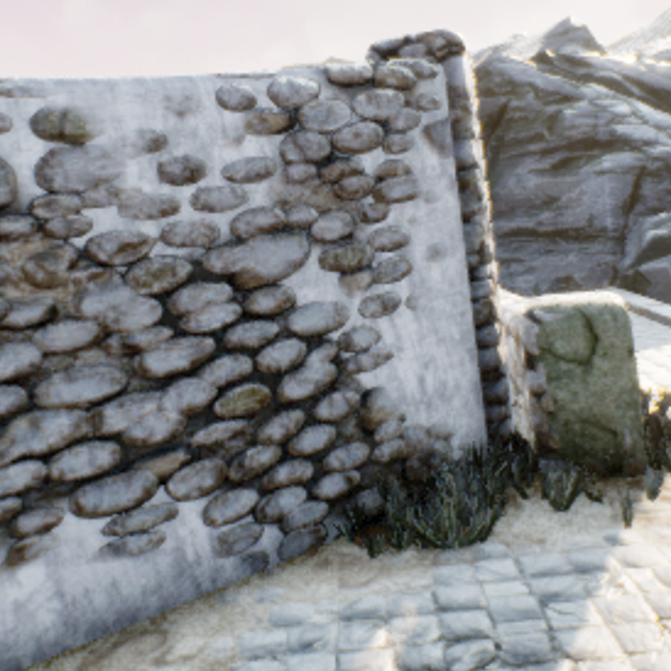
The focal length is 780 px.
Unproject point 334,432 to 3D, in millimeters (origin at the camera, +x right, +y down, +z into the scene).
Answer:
(-15, 567, 5102)

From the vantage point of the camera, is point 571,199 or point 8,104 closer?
point 8,104

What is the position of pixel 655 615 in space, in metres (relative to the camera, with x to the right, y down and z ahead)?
(1.48, 1.26, 3.98)

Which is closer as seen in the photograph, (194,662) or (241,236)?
(194,662)

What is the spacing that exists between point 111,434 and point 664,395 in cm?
483

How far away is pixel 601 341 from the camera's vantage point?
5461 millimetres

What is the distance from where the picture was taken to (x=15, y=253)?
3906mm

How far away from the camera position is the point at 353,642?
4040mm

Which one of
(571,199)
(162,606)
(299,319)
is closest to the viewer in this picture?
(162,606)

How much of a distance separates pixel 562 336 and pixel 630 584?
1760mm

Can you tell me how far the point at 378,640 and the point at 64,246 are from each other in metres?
2.48

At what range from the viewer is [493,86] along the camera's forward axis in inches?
609

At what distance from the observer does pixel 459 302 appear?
5.58 metres

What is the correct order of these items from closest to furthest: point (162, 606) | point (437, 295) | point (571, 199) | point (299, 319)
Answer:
point (162, 606) < point (299, 319) < point (437, 295) < point (571, 199)

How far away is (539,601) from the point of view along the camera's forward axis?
4.21 m

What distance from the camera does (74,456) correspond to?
418cm

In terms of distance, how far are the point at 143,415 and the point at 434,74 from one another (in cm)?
300

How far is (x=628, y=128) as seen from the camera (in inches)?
536

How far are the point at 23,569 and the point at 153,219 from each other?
6.14 ft

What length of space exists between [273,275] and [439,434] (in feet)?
5.60

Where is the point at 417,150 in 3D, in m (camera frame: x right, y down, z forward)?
(0.56, -1.29, 5.28)

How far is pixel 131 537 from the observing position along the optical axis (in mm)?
4391

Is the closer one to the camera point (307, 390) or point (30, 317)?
point (30, 317)
